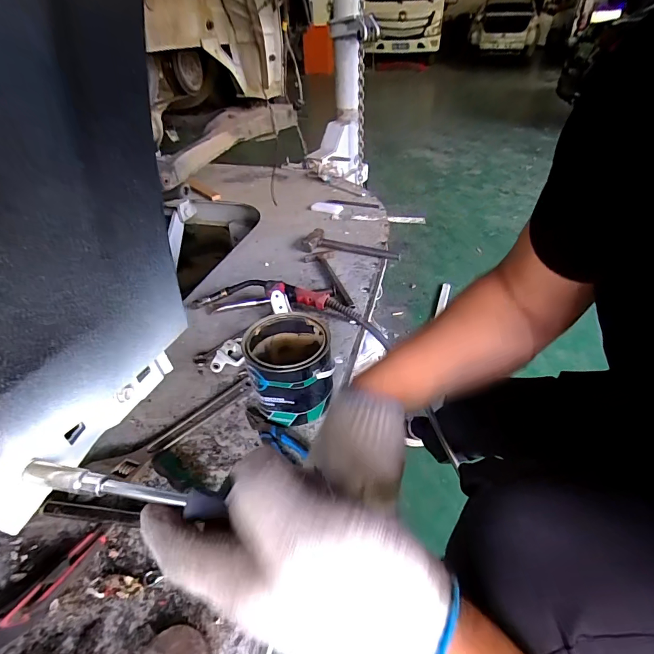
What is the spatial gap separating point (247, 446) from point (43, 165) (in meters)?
0.582

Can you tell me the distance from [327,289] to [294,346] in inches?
12.52

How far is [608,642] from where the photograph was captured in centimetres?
16.3

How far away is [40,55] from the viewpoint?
169mm

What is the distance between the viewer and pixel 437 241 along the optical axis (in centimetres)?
228.5

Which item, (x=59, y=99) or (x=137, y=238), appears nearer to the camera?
(x=59, y=99)

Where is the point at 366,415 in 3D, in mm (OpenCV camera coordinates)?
(33, 73, 310)

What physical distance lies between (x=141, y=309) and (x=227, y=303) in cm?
77.0

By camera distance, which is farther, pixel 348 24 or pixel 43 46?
pixel 348 24

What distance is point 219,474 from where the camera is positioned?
645mm

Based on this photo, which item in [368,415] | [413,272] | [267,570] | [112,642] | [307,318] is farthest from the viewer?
[413,272]

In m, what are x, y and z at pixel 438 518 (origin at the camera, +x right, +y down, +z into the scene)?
(0.322, 0.548, 1.063)

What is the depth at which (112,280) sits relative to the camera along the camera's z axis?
0.232m

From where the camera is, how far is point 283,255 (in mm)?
1252

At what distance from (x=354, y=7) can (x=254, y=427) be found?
2125 millimetres

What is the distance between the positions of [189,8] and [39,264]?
2.890 feet

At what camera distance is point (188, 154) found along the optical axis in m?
0.915

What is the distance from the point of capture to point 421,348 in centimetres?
35.7

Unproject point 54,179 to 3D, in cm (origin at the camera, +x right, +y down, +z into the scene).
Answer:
(-12.9, -7.0, 18.6)

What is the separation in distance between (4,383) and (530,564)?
0.908ft

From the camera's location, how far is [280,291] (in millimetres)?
960

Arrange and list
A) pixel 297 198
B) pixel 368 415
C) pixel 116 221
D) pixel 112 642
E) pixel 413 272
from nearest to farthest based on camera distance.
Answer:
1. pixel 116 221
2. pixel 368 415
3. pixel 112 642
4. pixel 297 198
5. pixel 413 272

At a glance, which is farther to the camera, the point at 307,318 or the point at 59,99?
the point at 307,318
